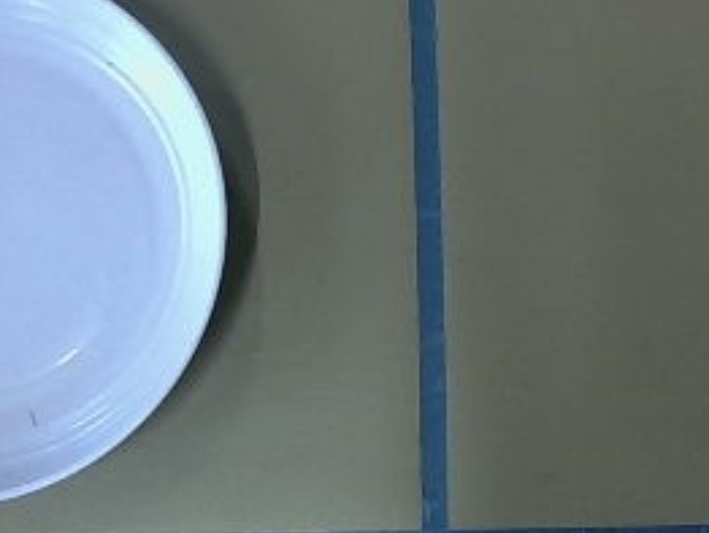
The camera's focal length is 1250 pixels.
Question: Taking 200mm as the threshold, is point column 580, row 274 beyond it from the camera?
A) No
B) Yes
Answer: B) Yes

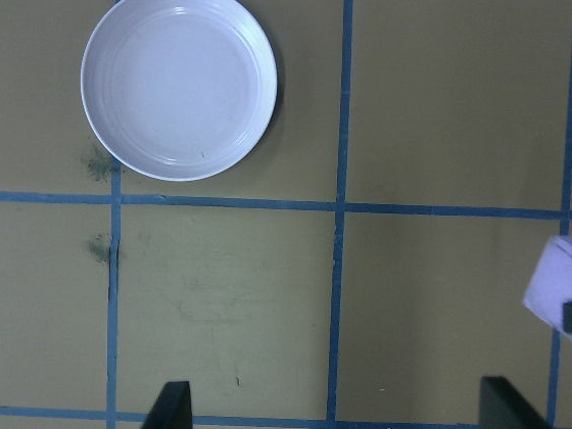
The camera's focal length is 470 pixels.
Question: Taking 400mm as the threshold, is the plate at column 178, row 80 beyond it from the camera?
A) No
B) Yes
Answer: B) Yes

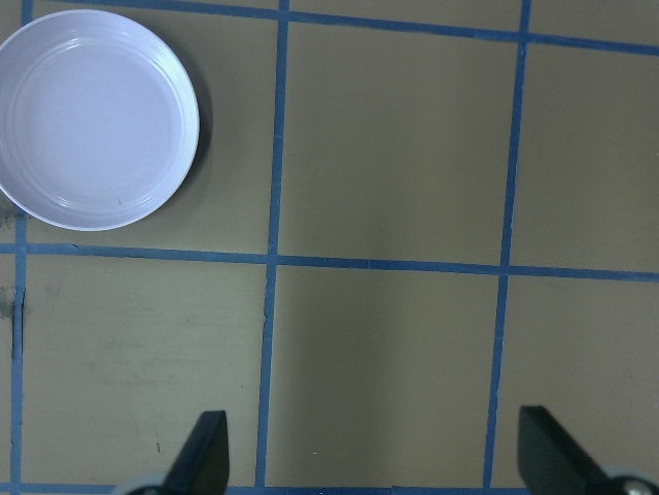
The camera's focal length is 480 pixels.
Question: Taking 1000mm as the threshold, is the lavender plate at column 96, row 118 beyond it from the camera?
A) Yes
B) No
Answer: B) No

